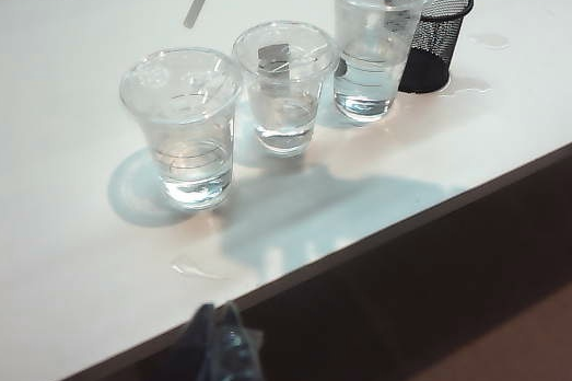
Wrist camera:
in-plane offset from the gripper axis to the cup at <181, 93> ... left: 59 millimetres, then down: 85 millimetres
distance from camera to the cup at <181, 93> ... 382 millimetres
